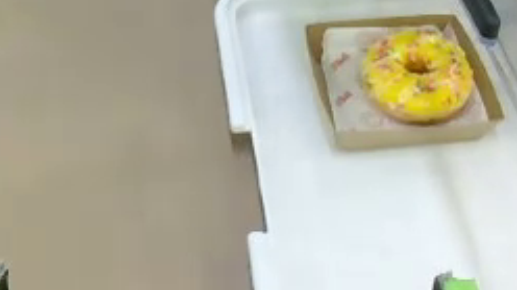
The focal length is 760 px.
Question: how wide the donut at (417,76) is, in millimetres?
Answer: Roughly 94 mm.

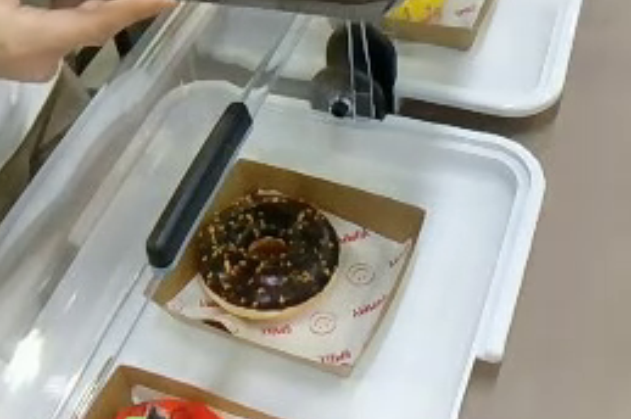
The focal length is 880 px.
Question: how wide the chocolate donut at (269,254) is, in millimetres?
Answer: Roughly 90 mm.

